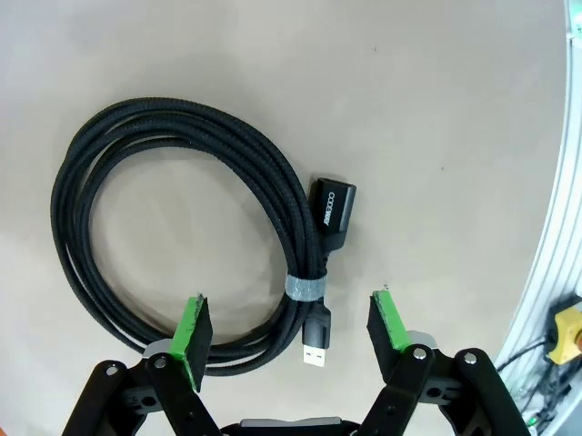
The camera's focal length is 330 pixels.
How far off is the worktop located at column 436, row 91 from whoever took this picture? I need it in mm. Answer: 137 millimeters from the camera.
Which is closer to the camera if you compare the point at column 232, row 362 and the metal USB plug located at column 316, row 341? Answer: I'd say the metal USB plug located at column 316, row 341.
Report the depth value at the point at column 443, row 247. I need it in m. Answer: Roughly 0.169 meters from the viewpoint.
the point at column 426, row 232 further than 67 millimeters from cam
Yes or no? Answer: yes
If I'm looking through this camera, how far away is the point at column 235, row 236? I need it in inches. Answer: The camera is 6.4 inches from the point at column 235, row 236.
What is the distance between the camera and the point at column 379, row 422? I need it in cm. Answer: About 7.1 centimeters.
